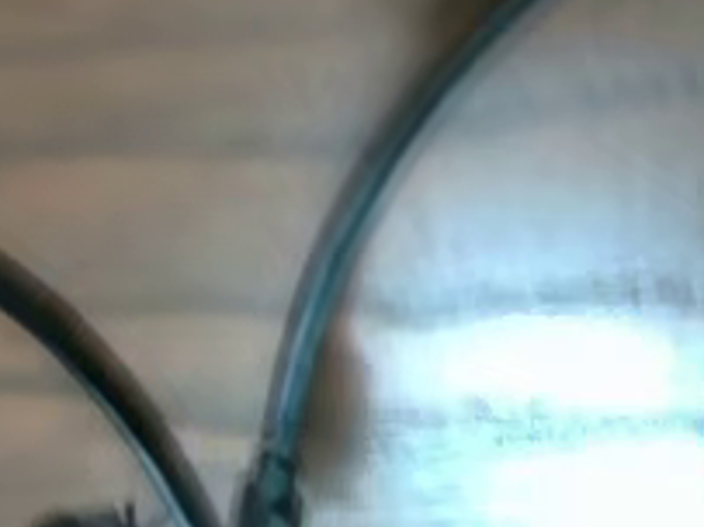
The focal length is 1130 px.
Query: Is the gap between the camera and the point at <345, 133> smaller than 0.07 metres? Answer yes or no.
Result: No
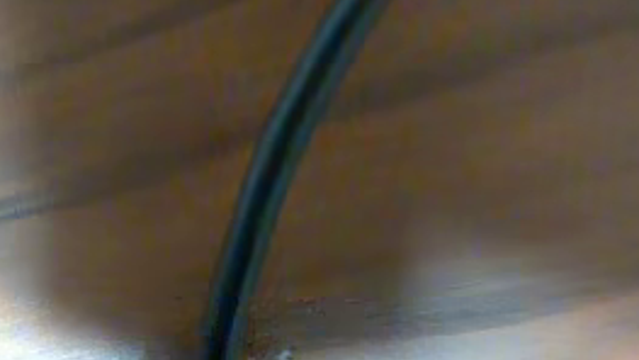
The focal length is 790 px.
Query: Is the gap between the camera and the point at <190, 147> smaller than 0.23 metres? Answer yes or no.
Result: Yes
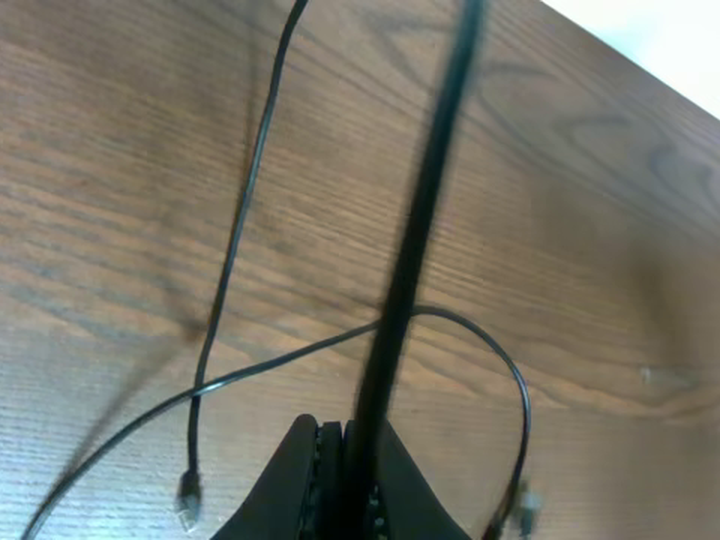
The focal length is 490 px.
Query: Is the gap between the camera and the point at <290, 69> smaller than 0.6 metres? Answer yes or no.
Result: Yes
